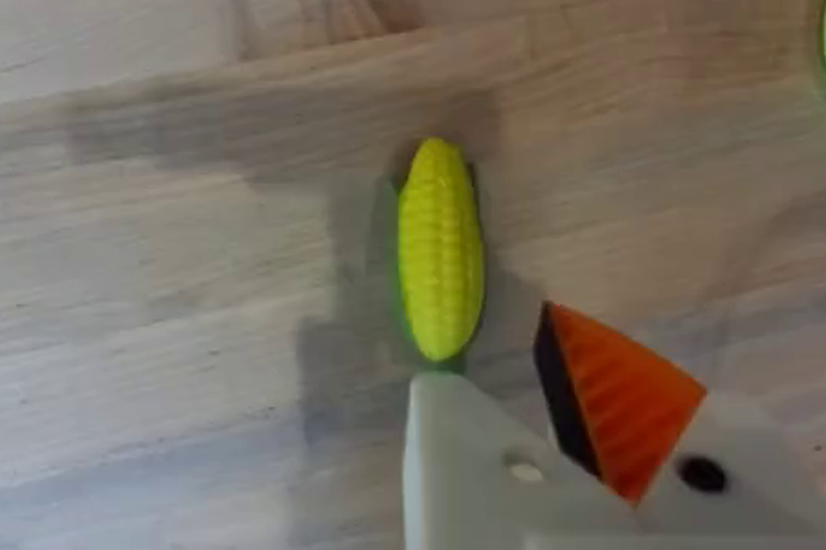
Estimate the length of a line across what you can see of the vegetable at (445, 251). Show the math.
Physical size ≈ 3.4 cm
Edge pixels: (397, 251), (485, 251)
Size in pixels = 485 − 397 = 88 px
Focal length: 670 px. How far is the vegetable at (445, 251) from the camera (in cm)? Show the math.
Distance = focal length × physical size / size in pixels = 670 × 3.4 / 88 = 25.9 cm
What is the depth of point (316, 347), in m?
0.28
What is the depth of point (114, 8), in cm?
24.4
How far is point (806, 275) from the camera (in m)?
0.31
